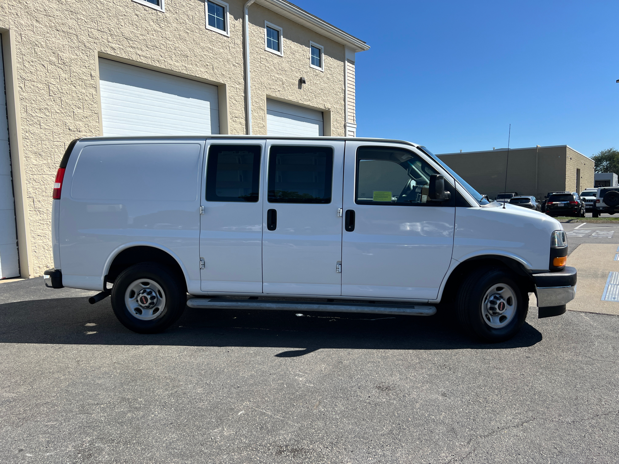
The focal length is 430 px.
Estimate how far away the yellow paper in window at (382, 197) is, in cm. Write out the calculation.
Edges: (373, 196), (391, 196)
Actual size: about 20.2 cm
Size in pixels = 391 - 373 = 18 px
Depth = focal length * actual size / size in pixels = 430 * 20.2 / 18 = 482.6 cm
